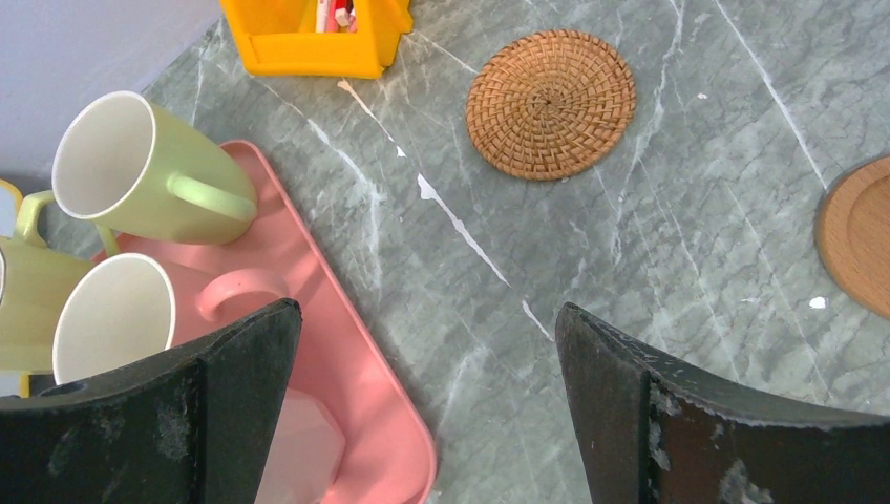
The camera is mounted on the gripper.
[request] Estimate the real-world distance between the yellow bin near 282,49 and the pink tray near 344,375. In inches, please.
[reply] 9.3 in
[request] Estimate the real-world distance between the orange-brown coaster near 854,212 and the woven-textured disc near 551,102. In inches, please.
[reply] 6.7 in
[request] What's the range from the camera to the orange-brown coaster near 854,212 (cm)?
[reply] 22.5 cm
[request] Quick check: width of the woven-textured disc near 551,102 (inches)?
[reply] 4.2 in
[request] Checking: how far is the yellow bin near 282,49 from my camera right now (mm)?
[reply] 328 mm
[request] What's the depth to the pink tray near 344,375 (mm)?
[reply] 292 mm
